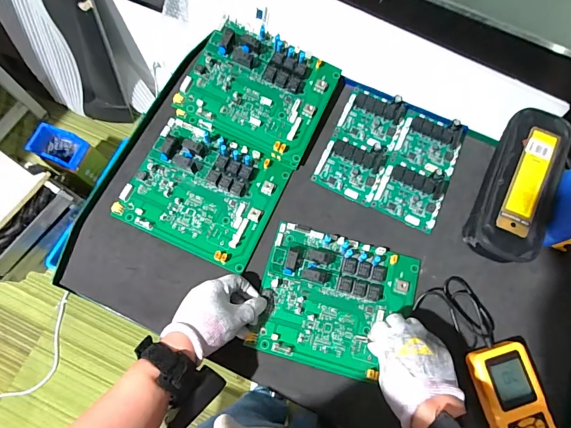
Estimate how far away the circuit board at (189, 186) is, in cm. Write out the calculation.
Edge pixels: (142, 161), (268, 222)
Physical size ≈ 19.8 cm
Size in the image = √((268 − 142)² + (222 − 161)²) = 140 px
Focal length ≈ 370 px
Depth = focal length × physical size / size in the image = 370 × 19.8 / 140 = 52.3 cm
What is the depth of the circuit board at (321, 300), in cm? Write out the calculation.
Edge pixels: (266, 263), (412, 305)
Physical size ≈ 19.8 cm
Size in the image = √((412 − 266)² + (305 − 263)²) = 152 px
Depth = focal length × physical size / size in the image = 370 × 19.8 / 152 = 48.2 cm
